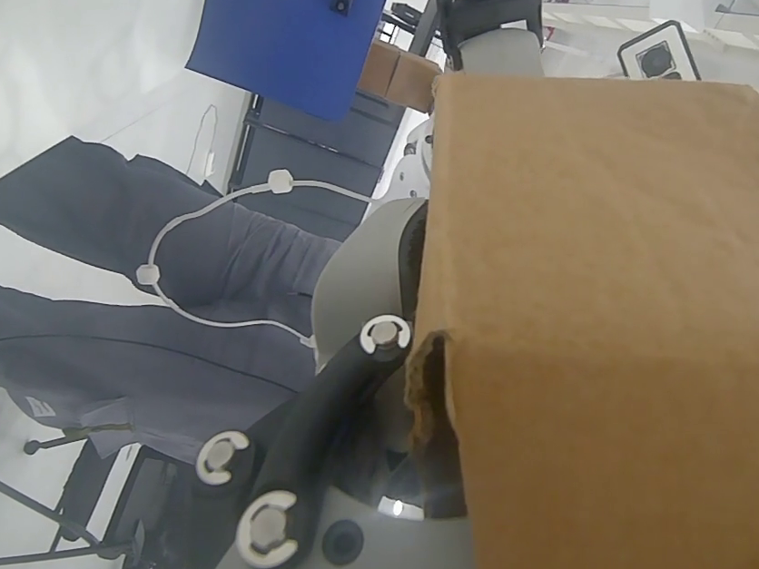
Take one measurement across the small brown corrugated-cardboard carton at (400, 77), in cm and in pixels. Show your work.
True size ≈ 8.6 cm
Endpoints: (391, 102), (410, 53)
Apparent size = √((410 − 391)² + (102 − 53)²) = 53 px
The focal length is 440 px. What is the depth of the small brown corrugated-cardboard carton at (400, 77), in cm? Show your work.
Distance from the camera = focal length × true size / apparent size = 440 × 8.6 / 53 = 71.4 cm
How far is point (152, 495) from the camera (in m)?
1.859
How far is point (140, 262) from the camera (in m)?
0.696
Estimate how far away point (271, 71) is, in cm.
52.2
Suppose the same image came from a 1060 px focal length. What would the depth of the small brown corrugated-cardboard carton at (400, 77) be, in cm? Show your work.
Distance from the camera = focal length × true size / apparent size = 1060 × 8.6 / 53 = 172.0 cm
